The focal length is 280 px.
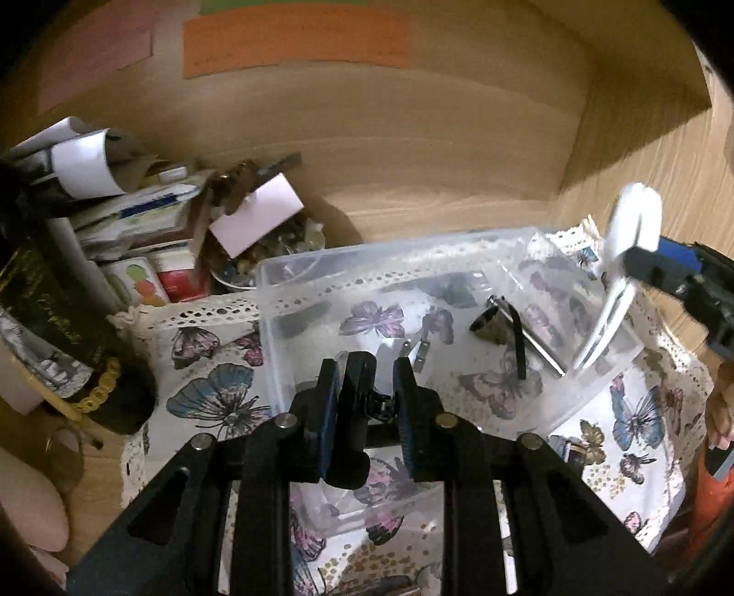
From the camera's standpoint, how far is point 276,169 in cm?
19.6

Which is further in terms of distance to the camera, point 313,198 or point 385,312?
point 313,198

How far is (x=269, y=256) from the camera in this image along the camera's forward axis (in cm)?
22.2

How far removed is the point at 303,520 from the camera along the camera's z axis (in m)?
0.125

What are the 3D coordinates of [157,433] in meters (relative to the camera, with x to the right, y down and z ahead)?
(-0.150, 0.099, 0.142)

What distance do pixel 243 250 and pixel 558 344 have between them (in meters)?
0.302

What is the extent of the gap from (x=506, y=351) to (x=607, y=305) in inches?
4.06

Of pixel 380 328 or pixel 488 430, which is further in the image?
pixel 380 328

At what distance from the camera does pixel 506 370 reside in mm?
211

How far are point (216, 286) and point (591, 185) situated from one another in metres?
0.515

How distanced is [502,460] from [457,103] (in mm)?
324

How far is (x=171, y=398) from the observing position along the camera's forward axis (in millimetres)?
161

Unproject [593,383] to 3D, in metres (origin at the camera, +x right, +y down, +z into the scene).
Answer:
(0.221, 0.086, 0.199)

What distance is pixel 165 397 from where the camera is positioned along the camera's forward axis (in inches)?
6.35

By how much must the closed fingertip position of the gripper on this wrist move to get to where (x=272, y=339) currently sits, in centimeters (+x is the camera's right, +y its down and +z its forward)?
(-4.8, -1.2, 0.7)

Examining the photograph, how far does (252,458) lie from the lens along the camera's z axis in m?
0.061

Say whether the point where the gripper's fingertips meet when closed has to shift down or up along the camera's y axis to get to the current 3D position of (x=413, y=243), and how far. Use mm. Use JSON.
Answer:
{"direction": "up", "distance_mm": 74}

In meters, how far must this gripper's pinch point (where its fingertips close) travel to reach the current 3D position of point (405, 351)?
0.097

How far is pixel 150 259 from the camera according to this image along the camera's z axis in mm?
149

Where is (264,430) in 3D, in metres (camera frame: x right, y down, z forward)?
(-0.030, 0.040, 0.073)

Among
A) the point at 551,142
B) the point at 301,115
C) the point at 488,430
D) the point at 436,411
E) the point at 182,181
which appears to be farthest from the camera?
the point at 551,142

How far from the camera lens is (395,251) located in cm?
21.0

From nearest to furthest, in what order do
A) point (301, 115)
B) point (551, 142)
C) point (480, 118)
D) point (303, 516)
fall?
1. point (303, 516)
2. point (301, 115)
3. point (480, 118)
4. point (551, 142)

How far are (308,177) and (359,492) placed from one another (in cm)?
27.5

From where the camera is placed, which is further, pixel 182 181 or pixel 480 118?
pixel 480 118

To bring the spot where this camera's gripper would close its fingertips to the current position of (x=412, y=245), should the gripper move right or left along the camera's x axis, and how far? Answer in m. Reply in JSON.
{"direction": "right", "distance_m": 0.034}

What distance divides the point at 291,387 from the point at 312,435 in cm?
11.6
